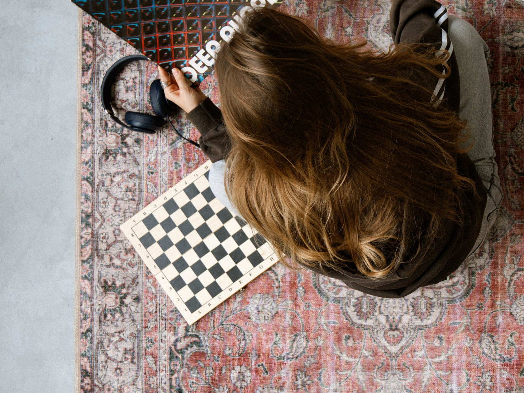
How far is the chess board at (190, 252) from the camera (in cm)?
223.9
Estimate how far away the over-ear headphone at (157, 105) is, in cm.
221.0
